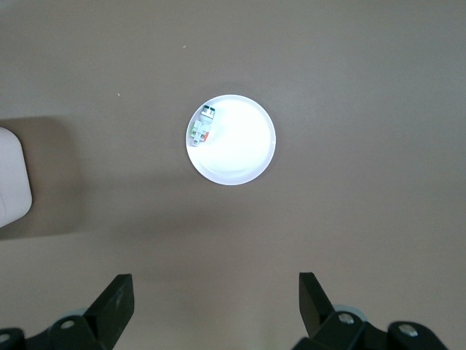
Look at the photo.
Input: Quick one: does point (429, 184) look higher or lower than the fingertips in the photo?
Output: Higher.
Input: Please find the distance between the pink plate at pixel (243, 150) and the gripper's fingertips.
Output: About 447 mm.
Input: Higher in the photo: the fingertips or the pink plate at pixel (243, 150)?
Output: The pink plate at pixel (243, 150).
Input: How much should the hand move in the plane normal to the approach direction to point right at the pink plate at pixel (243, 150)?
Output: Right: 34 mm, up: 63 mm.
